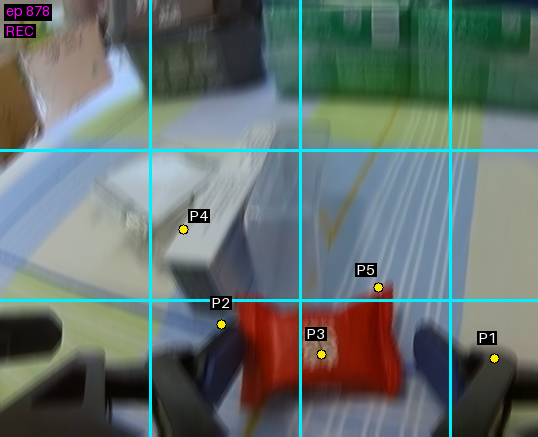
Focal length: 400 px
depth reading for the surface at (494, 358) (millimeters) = 83
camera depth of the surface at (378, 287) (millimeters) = 187
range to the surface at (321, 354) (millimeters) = 147
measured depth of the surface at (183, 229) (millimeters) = 190
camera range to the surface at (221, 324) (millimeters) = 190
